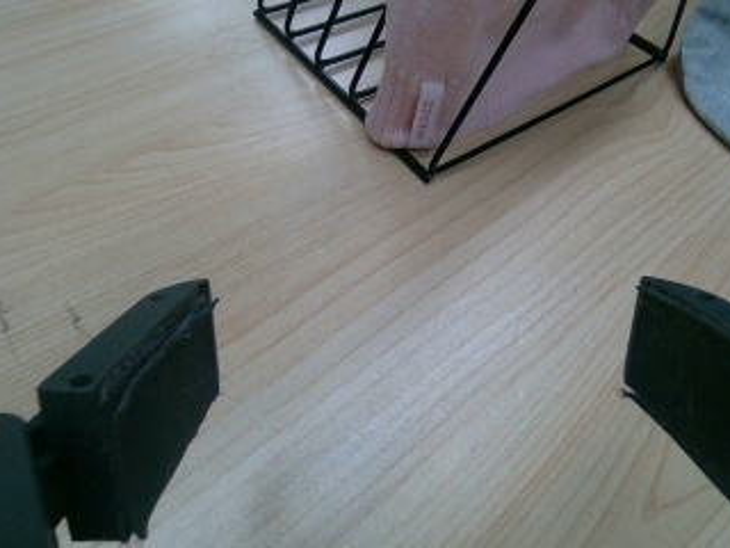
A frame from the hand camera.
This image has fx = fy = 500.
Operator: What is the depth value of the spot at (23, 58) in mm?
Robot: 257
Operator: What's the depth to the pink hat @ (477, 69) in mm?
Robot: 200
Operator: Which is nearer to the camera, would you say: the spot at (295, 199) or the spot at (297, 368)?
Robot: spot at (297, 368)
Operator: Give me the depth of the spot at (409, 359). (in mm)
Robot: 178
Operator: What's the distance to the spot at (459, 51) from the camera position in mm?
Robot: 189
